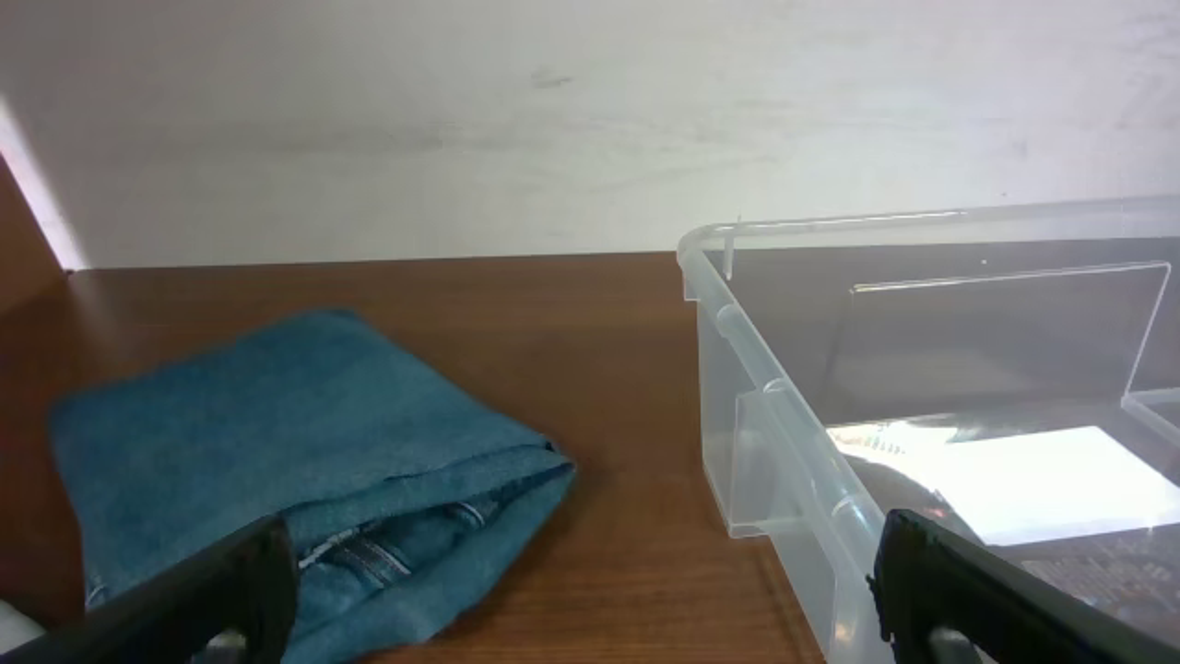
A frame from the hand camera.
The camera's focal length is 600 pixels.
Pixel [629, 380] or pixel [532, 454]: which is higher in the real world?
pixel [532, 454]
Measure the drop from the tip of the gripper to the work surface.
7 in
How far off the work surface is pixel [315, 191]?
3 in
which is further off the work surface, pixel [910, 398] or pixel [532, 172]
pixel [532, 172]
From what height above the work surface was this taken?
10 in
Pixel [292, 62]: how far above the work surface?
8 in
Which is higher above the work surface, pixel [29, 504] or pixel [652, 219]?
pixel [652, 219]
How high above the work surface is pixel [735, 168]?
3 in
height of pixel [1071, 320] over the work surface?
3 in
